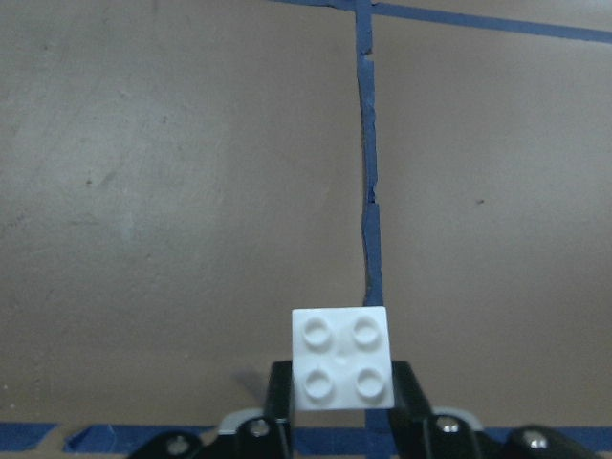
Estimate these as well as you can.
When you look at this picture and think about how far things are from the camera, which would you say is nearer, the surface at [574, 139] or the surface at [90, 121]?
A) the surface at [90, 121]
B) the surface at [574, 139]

A

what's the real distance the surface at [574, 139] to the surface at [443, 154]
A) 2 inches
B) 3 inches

B

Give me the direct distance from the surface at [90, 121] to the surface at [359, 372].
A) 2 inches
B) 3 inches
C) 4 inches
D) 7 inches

D

